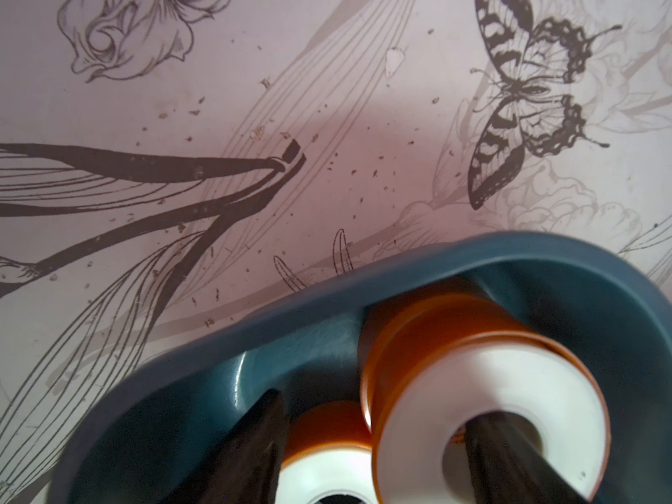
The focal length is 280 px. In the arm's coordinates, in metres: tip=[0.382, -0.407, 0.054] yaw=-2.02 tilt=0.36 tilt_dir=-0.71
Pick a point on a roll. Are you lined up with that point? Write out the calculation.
Roll: pixel (327, 452)
Spot straight below the gripper: (377, 407)
Gap right in the picture ≈ -0.018 m
Gap up in the picture ≈ -0.020 m
Picture right, in the arm's axes = (cos(yaw), sin(yaw)) = (cos(-2.02), sin(-2.02)) = (-0.434, -0.901)
Picture up, in the arm's axes = (-sin(yaw), cos(yaw)) = (0.901, -0.434)
Move = gap right · picture right + gap up · picture up = -0.018 · (-0.434, -0.901) + (-0.020) · (0.901, -0.434) = (-0.010, 0.025) m
Goal = tip + move = (0.382, -0.407) + (-0.010, 0.025) = (0.372, -0.382) m
Distance to move = √((-0.010)² + 0.025²) = 0.027 m
Lined up (within 0.02 m)? 0.027 ≥ 0.02, so no
